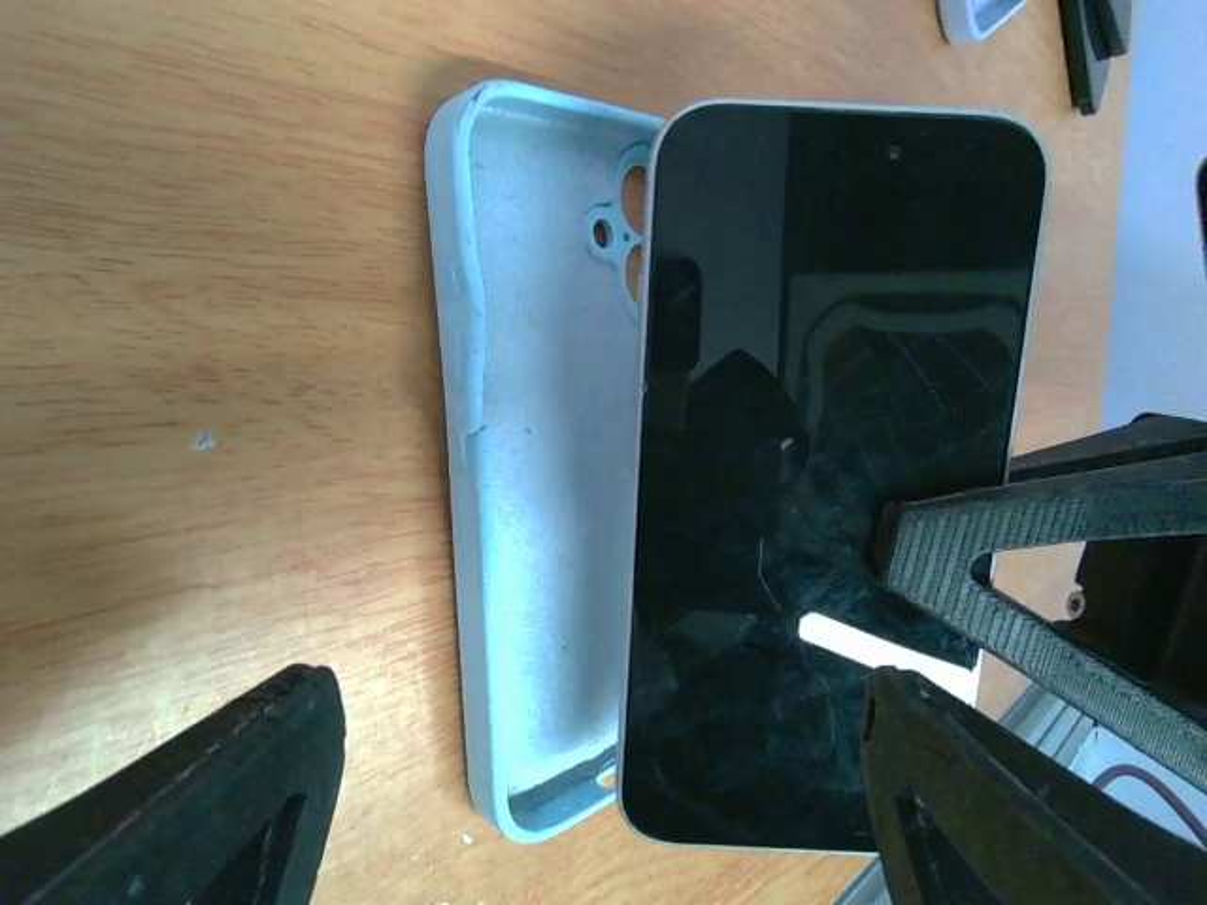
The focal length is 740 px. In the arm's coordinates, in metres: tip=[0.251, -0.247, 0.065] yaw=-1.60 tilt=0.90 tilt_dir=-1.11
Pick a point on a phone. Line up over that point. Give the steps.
Phone: at (840, 253)
Going straight down, the gripper lands at: (372, 615)
Offset right in the picture ≈ 0.058 m
Offset up in the picture ≈ 0.066 m
Picture right, in the arm's axes = (cos(yaw), sin(yaw)) = (cos(-1.60), sin(-1.60)) = (-0.029, -1.000)
Picture up, in the arm's axes = (-sin(yaw), cos(yaw)) = (1.000, -0.029)
Move = offset right × picture right + offset up × picture up = 0.058 × (-0.029, -1.000) + 0.066 × (1.000, -0.029) = (0.064, -0.060) m
Target = tip + move = (0.251, -0.247) + (0.064, -0.060) = (0.315, -0.307) m
Length of the move = √(0.064² + (-0.060)²) = 0.088 m
Lined up before the move (within 0.02 m)? 0.088 ≥ 0.02, so no
